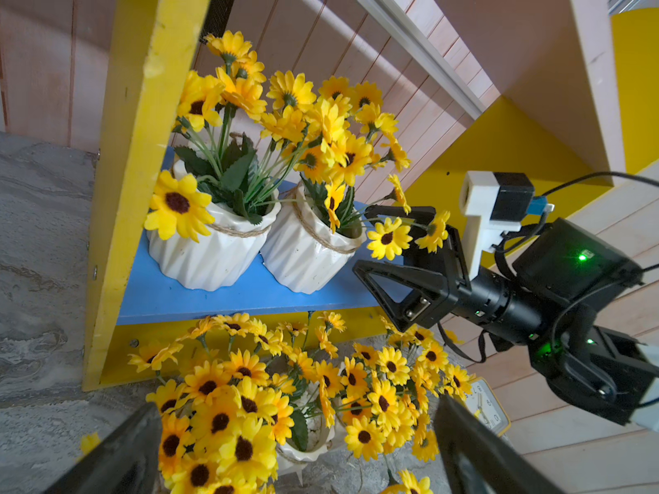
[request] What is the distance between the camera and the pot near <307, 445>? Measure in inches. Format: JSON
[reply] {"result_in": 10.9}
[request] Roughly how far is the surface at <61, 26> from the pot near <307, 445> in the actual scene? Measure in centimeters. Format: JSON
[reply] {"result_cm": 51.6}
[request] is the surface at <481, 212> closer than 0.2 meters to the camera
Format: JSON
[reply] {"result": false}
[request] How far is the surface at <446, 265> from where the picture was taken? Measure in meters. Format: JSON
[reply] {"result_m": 0.266}
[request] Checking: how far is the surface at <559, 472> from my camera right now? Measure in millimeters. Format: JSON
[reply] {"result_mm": 656}
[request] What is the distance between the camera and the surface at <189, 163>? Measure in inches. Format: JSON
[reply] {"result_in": 7.2}
